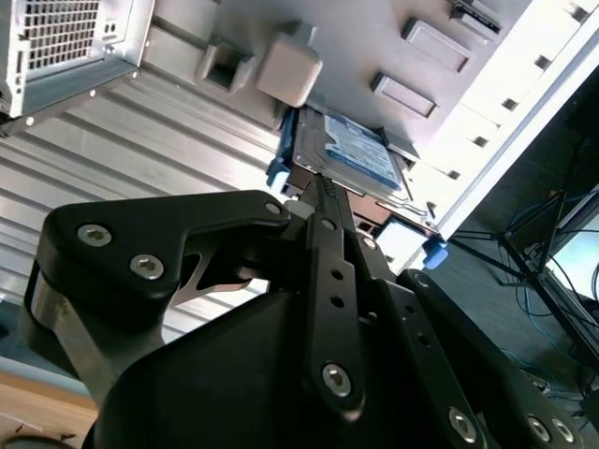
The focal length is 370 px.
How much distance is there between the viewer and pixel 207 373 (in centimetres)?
6.2

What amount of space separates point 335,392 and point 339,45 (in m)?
0.301

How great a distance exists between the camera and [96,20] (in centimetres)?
25.0

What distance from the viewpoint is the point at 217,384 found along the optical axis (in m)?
0.061

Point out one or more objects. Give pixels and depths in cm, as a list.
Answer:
- disk [351,149]: 26.4 cm

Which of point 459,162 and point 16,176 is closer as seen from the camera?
point 459,162

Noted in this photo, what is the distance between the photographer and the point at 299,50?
7.21 inches

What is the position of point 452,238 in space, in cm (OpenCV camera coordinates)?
(54.1, 5.5, 129.6)

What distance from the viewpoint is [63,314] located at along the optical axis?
75 millimetres

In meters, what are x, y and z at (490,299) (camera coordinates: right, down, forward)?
(0.782, 0.315, 1.495)

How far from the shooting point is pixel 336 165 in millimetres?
226

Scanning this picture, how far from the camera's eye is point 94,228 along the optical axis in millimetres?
76

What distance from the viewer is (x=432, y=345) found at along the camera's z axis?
8.2 centimetres

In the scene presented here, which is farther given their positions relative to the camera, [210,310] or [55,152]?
[210,310]

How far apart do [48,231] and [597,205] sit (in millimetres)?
1387

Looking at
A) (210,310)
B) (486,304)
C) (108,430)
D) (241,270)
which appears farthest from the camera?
(486,304)

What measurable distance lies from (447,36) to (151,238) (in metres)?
0.302

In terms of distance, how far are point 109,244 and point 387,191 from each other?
0.185 meters
